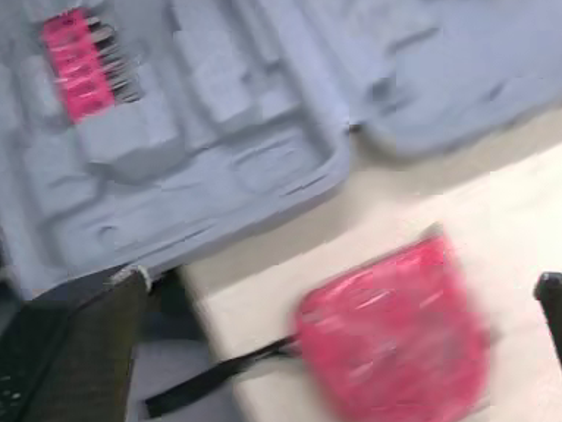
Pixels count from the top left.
(1) Which is closer to where the photo was taken from, the spot at (438, 408) or the spot at (511, 115)?
Solution: The spot at (438, 408)
(2) Need depth of the spot at (77, 321) from the camera.
Solution: 7.1 cm
(3) Checking: how far is the spot at (216, 249) from my camera right now?
Solution: 19.3 cm
